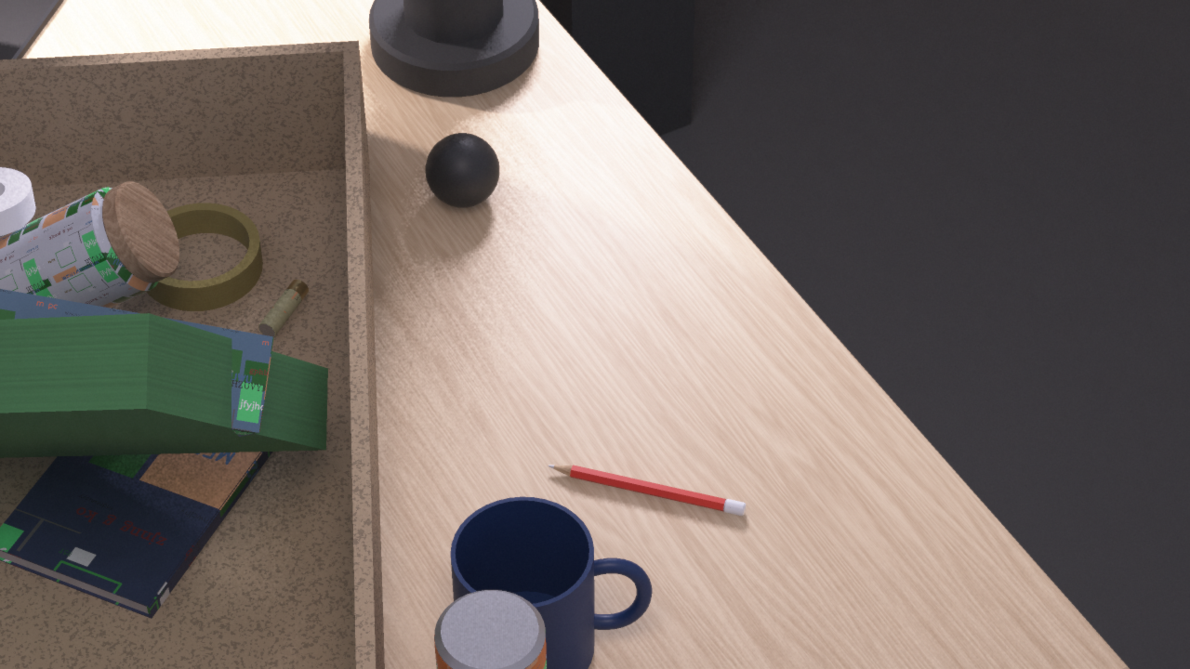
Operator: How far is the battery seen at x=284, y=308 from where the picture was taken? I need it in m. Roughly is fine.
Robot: 1.8 m
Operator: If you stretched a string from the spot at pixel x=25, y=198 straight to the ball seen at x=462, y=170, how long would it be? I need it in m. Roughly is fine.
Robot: 0.3 m
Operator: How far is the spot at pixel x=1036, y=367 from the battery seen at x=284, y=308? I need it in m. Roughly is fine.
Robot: 1.3 m
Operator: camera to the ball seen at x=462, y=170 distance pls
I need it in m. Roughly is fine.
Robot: 1.9 m
